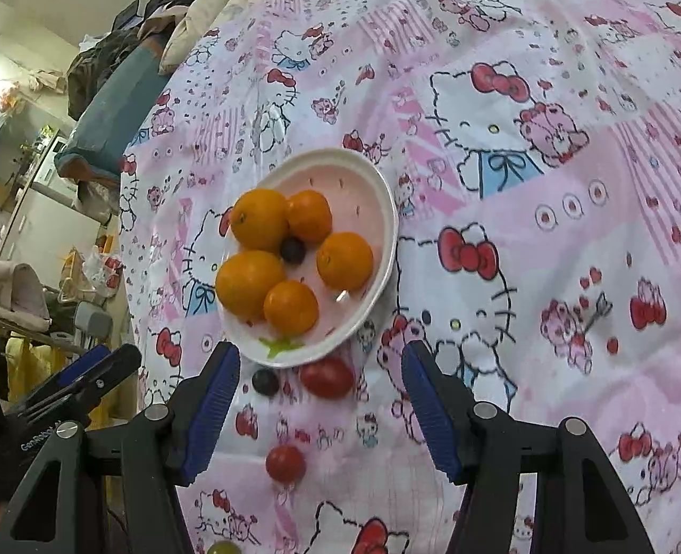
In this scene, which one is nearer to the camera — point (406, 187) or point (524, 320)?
point (524, 320)

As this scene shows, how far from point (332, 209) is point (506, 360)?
19.2 centimetres

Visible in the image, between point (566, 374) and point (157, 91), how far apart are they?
85.1cm

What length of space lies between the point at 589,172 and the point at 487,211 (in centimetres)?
8.2

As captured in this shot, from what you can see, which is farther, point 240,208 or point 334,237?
point 240,208

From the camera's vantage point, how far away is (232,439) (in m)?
0.260

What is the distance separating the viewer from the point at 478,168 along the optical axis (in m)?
0.219

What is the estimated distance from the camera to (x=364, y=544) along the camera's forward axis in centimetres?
16.7

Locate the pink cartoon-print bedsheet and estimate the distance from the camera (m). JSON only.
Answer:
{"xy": [573, 240], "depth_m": 0.169}

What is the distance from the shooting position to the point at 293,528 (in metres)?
0.203

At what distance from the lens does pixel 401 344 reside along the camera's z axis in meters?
0.207

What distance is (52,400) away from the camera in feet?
0.391

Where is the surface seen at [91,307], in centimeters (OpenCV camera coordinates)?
(-149.7, 20.4, 155.8)

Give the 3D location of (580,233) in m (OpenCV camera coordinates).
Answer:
(0.154, -0.026, 0.166)

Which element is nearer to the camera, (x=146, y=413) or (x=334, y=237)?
(x=146, y=413)

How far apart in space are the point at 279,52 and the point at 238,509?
1.863 feet

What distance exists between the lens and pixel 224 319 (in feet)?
0.974

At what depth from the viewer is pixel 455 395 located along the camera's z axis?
0.281ft
